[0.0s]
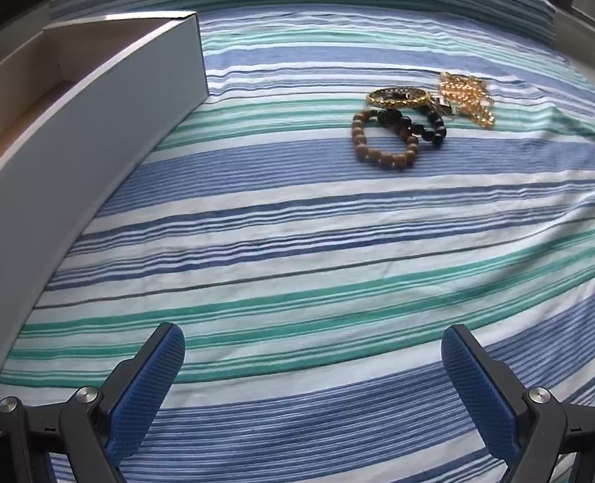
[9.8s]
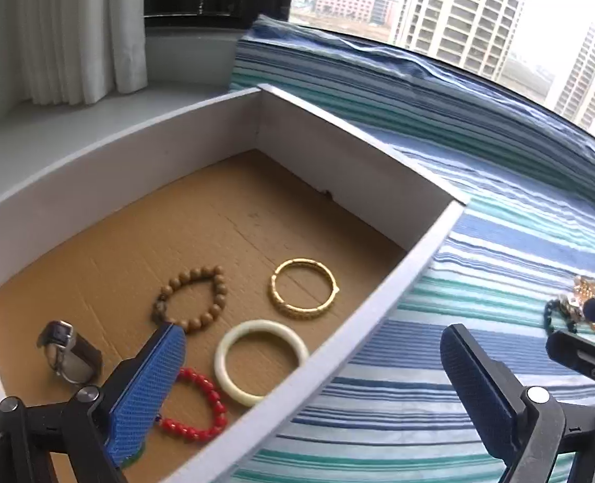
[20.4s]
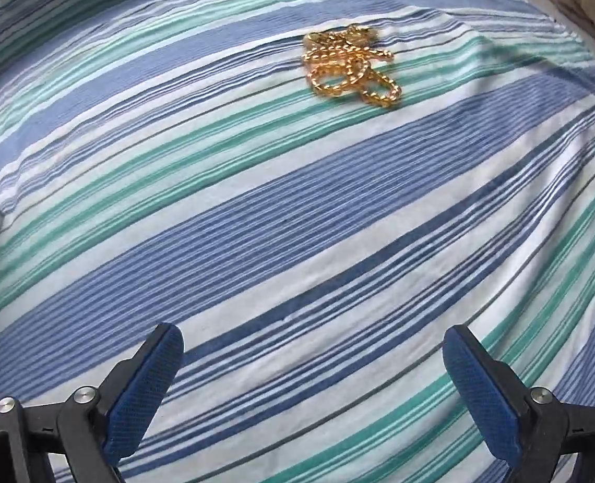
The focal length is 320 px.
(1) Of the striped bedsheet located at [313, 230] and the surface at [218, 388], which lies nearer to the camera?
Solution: the surface at [218, 388]
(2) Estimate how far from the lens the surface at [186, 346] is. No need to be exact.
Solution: 6 inches
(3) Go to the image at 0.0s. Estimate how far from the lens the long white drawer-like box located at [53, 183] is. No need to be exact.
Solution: 7 inches
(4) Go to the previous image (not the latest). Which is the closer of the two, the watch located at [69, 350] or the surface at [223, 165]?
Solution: the watch located at [69, 350]
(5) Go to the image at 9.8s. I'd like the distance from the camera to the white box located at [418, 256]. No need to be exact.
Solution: 9 inches
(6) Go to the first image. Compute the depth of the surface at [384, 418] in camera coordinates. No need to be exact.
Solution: 6 inches
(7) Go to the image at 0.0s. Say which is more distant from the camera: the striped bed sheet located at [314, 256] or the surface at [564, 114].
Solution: the surface at [564, 114]
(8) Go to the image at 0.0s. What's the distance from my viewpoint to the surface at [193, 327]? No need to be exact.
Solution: 7 inches
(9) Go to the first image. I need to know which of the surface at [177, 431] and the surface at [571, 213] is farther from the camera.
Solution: the surface at [571, 213]
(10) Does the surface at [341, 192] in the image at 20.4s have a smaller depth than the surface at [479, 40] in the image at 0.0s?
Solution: yes
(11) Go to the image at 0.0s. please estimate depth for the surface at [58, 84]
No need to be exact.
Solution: 14 inches
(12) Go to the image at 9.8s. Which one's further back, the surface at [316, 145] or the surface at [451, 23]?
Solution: the surface at [451, 23]
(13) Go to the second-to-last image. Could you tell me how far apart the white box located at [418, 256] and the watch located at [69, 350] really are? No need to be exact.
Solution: 11 inches
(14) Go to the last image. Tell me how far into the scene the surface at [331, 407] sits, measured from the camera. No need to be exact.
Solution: 5 inches
